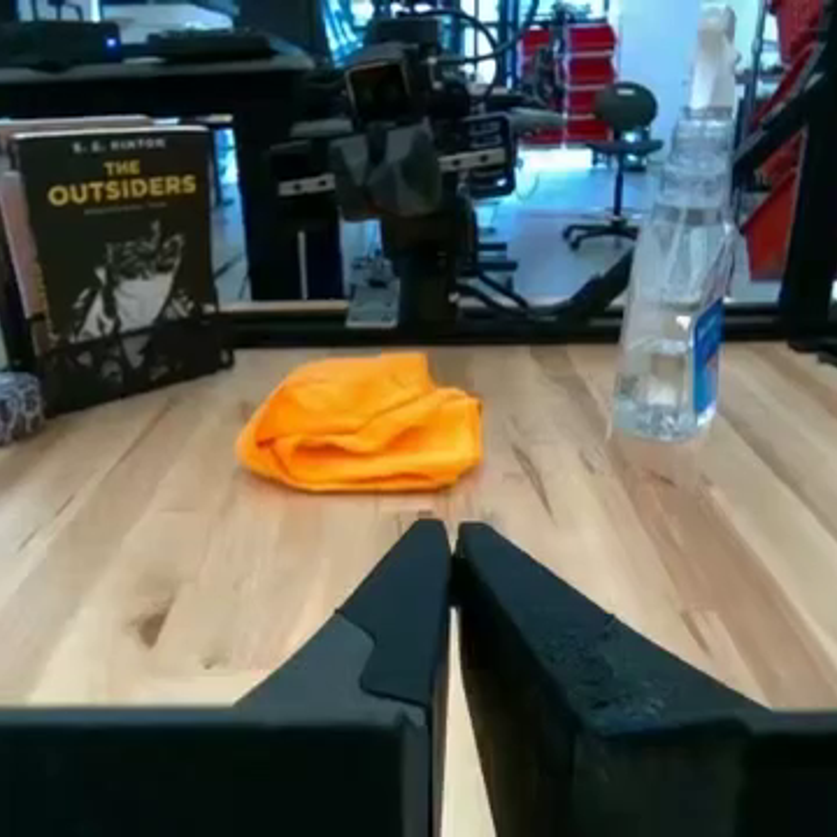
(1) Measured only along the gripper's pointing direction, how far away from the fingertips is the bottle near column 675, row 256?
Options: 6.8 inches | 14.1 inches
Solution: 14.1 inches
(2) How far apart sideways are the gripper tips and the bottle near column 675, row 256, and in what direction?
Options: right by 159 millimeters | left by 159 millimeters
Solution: right by 159 millimeters
